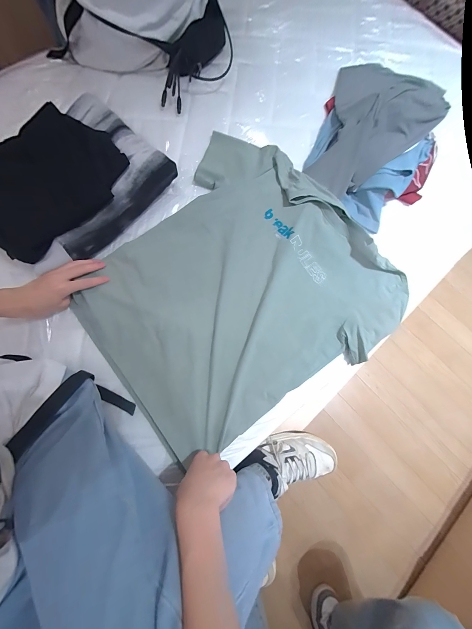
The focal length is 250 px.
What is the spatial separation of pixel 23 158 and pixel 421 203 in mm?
1018

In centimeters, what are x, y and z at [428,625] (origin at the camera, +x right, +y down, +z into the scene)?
(35.4, 57.2, 46.4)

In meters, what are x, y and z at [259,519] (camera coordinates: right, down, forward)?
(0.039, 0.341, 0.420)

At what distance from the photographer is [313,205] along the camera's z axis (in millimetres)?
515

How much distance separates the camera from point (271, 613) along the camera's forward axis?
79.6 centimetres

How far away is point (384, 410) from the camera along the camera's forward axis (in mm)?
945

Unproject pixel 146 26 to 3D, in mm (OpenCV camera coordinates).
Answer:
(-189, -607, 531)

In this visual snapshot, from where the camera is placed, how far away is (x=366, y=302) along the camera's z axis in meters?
0.506

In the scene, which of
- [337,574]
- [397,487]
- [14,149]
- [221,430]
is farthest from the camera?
[397,487]

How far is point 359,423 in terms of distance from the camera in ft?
3.123

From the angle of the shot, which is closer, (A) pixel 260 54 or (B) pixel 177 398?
(B) pixel 177 398

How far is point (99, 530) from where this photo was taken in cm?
28.9

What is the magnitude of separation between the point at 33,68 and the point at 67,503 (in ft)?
3.078

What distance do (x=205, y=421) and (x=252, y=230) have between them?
0.391m

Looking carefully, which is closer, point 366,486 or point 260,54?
point 260,54

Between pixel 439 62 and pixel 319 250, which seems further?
pixel 439 62

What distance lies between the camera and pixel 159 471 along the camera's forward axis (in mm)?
456

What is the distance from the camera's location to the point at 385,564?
0.782 meters

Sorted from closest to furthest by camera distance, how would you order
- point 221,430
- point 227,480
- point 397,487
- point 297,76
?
point 227,480
point 221,430
point 297,76
point 397,487

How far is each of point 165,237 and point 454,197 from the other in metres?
0.859

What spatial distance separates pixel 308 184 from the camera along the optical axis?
1.743ft

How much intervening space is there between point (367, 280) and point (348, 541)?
0.884 metres

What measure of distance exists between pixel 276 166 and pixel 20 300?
0.568m
